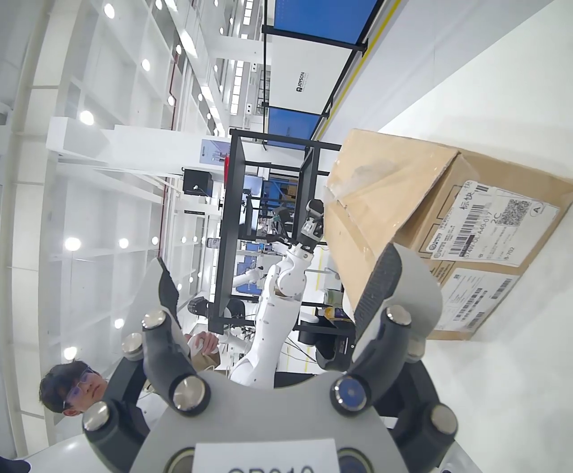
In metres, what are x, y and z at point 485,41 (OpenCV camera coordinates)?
(0.980, -0.944, 0.863)

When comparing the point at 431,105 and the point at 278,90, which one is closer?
the point at 431,105

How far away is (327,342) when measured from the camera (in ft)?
4.62

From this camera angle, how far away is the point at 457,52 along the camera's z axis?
1.03 meters

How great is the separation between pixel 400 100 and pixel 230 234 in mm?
1653

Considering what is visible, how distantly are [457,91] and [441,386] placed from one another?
504 mm

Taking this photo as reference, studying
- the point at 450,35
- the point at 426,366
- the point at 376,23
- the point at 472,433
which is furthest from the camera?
the point at 376,23

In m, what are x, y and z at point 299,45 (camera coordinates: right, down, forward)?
(0.251, -2.221, 2.326)

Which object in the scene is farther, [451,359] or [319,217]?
[319,217]

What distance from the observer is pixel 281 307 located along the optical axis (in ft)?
1.88

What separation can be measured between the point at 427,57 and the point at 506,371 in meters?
1.83

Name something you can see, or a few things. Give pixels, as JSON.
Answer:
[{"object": "box", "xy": [403, 187]}]

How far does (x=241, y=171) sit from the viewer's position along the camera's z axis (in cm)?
106.7

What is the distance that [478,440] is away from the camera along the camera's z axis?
10.24 inches

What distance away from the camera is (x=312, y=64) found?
2.52 meters

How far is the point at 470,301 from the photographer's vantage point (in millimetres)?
261

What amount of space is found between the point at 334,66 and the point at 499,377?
3275 mm

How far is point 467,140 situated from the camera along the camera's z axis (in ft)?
1.08
